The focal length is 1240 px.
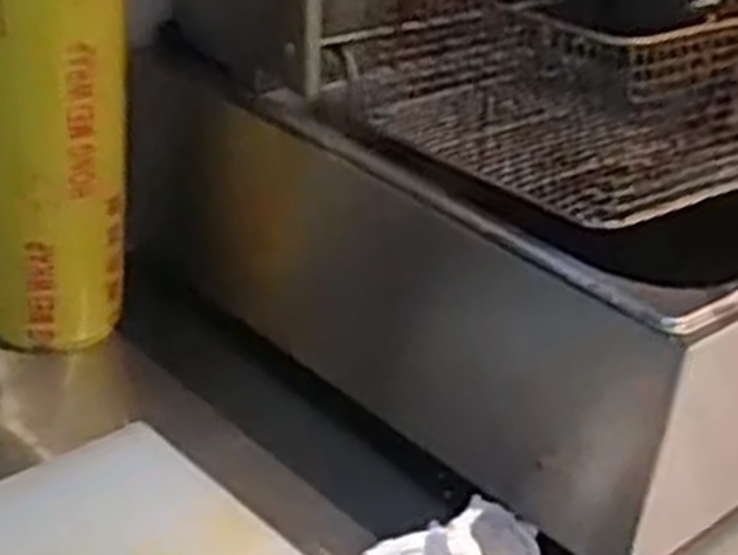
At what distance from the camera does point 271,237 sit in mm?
849

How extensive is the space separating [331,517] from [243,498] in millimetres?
48

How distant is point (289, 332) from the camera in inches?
33.54

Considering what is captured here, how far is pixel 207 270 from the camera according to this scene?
873 mm

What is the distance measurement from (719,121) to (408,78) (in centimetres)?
17.6

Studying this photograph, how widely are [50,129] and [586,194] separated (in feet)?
0.983

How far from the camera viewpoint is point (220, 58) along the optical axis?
77.8cm

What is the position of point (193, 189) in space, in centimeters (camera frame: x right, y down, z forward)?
(-12.1, -6.1, 86.5)

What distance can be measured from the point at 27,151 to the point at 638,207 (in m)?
0.341

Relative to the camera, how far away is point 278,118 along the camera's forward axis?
0.746m

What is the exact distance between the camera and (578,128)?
0.642m

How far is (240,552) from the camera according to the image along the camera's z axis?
588 millimetres

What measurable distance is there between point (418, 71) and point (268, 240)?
0.647 feet

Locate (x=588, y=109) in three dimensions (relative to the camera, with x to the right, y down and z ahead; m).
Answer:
(0.112, -0.085, 0.634)

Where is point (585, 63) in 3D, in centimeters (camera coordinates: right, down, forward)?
(10.9, -10.7, 62.7)

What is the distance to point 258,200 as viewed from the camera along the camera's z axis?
2.784ft

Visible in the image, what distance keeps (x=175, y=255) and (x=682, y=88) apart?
0.385m

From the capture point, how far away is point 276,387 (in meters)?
0.784
